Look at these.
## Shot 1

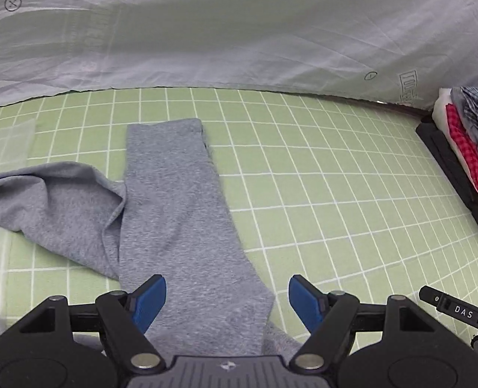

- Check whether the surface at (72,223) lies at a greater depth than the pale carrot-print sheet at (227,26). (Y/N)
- N
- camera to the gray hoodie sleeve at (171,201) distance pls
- 26.0 centimeters
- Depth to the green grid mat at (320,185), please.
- 35.2 centimeters
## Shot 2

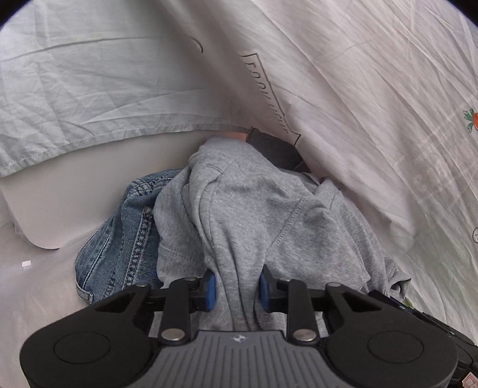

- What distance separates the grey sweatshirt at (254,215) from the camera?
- 16.7 centimeters
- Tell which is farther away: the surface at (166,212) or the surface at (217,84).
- The surface at (217,84)
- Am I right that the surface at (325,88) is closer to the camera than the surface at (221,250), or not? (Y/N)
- N
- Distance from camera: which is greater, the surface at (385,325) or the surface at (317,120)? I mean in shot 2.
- The surface at (317,120)
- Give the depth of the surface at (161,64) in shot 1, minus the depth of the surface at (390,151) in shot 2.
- 14.3 centimeters
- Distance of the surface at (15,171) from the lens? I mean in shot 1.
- 22.6 centimeters
